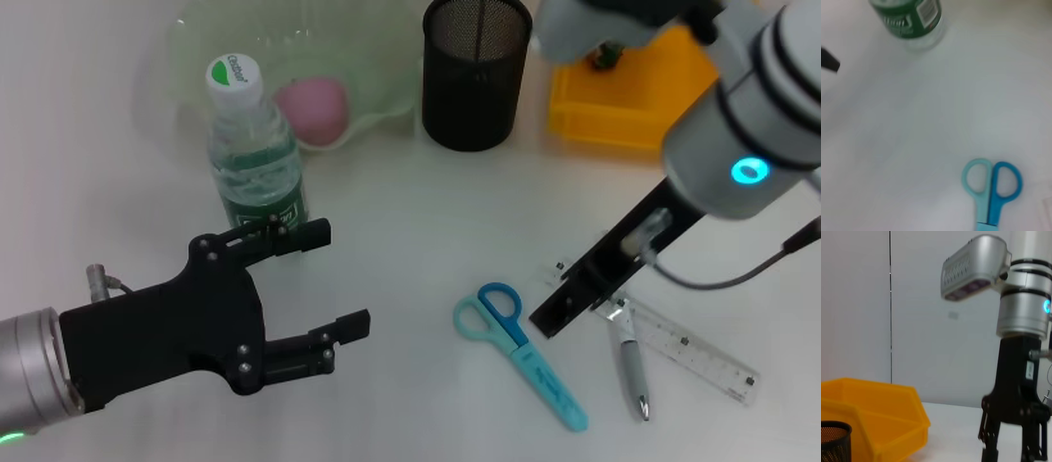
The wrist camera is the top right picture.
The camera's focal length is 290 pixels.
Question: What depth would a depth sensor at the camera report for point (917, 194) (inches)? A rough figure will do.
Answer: 11

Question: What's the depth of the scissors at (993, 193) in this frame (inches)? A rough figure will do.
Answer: 10

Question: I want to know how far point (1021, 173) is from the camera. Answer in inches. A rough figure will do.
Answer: 10

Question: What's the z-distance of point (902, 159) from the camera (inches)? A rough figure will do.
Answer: 11

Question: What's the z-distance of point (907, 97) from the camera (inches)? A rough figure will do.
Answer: 12

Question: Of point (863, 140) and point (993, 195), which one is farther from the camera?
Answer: point (863, 140)

